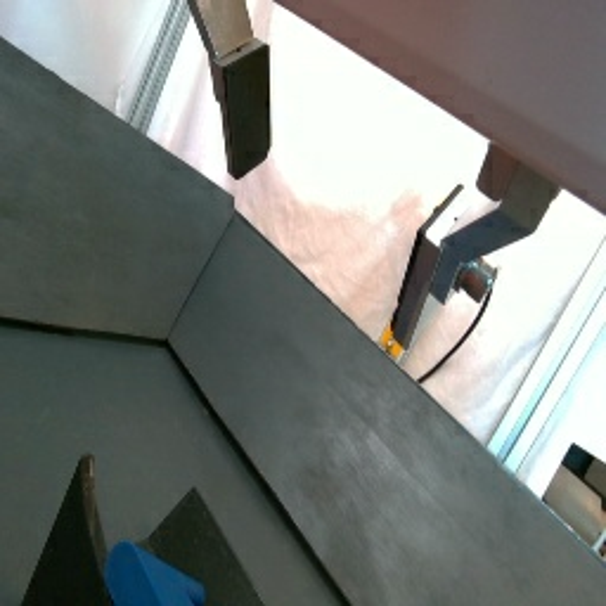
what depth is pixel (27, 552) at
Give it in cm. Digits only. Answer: 21.4
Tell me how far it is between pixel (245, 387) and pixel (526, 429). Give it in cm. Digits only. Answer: 35.3
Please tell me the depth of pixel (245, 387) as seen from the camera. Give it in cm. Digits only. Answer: 44.9
